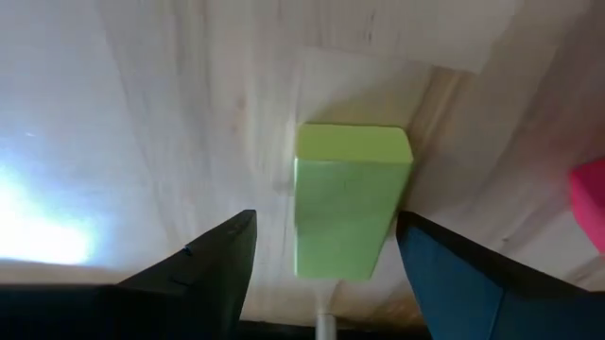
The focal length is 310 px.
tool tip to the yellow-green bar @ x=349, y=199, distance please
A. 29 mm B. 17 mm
A.
